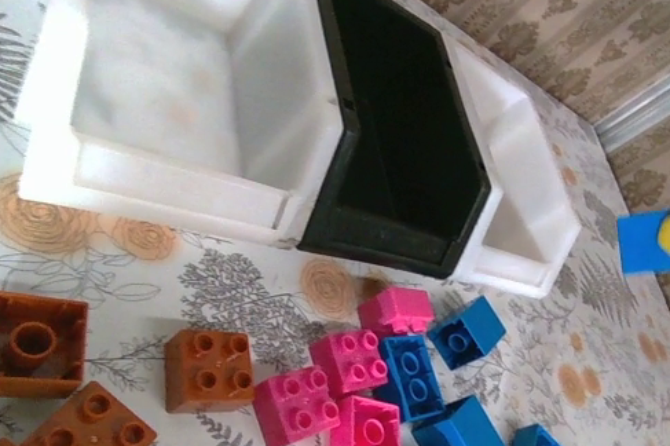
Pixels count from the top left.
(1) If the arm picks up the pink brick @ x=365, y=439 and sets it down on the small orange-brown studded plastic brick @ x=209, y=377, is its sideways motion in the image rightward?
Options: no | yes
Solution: no
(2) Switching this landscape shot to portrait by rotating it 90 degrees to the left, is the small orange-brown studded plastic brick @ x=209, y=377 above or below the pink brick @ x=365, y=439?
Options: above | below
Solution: below
